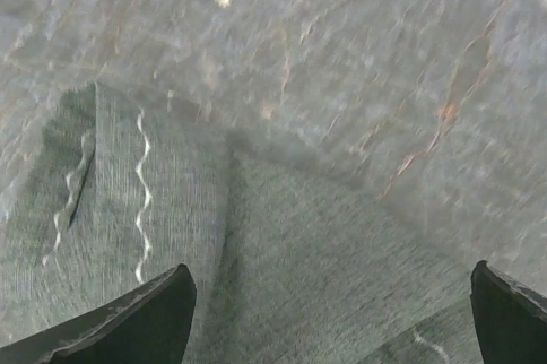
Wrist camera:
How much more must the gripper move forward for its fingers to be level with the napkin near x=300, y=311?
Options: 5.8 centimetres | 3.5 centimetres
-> 3.5 centimetres
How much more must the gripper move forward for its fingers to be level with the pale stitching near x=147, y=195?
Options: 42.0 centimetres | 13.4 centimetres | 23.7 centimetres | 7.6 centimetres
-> 7.6 centimetres
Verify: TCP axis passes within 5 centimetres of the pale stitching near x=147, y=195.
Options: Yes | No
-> No
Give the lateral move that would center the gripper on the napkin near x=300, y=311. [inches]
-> 0.6 inches left
